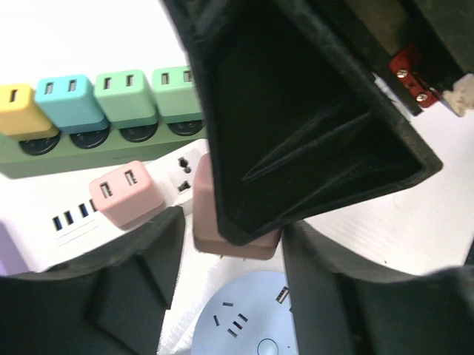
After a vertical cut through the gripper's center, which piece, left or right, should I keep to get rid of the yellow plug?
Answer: right
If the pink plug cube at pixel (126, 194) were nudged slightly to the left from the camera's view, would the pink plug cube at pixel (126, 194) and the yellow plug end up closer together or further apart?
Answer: closer together
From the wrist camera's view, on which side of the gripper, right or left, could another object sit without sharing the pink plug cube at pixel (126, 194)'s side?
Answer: right
